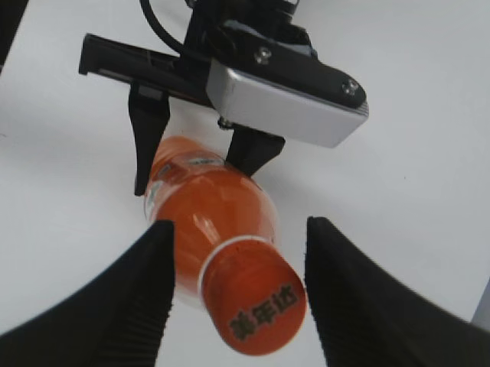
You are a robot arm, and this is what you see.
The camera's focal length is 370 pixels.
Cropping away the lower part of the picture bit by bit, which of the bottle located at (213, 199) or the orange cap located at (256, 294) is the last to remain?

The bottle

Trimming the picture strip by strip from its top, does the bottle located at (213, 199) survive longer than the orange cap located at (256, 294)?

No

